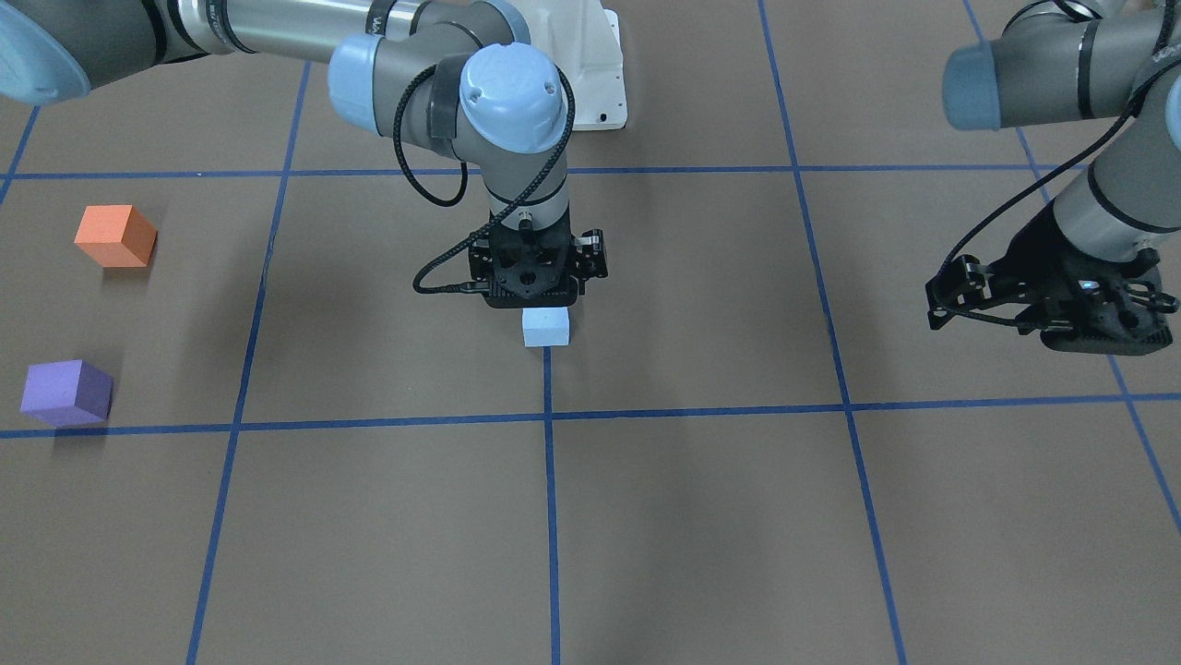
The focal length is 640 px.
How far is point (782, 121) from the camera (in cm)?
106.5
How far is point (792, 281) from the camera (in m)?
0.935
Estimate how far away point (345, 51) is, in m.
0.506
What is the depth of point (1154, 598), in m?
0.779
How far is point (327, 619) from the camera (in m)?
0.723
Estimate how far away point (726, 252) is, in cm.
95.5
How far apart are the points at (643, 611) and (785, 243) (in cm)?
56.4
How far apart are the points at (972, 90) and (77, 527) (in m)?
1.049
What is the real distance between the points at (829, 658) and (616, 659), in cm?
24.4
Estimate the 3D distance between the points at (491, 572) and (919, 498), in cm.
54.5
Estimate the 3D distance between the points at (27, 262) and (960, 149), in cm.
142.5
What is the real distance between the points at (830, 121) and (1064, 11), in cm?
53.5
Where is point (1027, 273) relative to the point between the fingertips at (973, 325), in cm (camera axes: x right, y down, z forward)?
-2.8, -4.0, -12.1
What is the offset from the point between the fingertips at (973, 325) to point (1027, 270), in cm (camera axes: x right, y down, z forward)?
-2.9, -4.3, -12.3
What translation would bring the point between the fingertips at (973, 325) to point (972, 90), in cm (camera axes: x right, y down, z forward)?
-6.5, -19.8, -10.5
